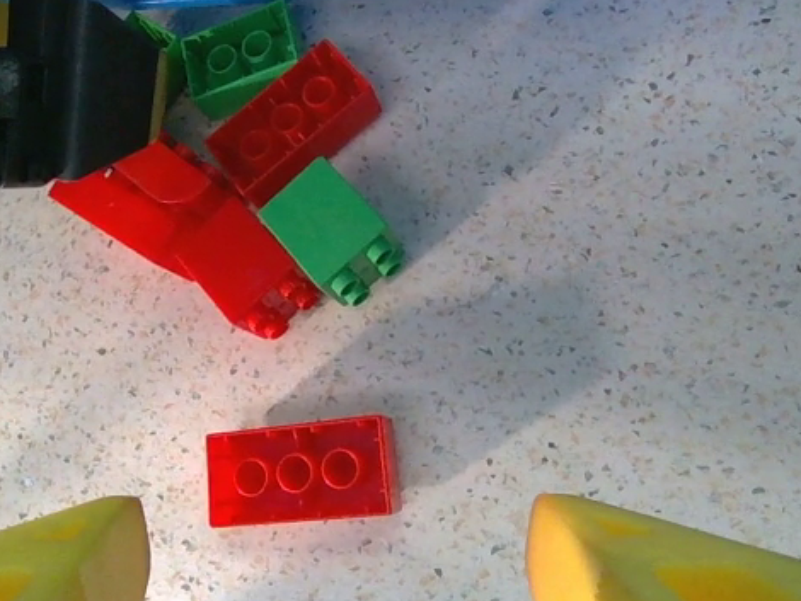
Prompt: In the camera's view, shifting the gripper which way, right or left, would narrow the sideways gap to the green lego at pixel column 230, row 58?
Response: Left

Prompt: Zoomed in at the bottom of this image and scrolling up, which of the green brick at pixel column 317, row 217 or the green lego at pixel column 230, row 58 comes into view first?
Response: The green brick

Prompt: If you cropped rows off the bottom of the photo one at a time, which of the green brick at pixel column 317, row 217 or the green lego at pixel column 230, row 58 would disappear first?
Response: The green brick

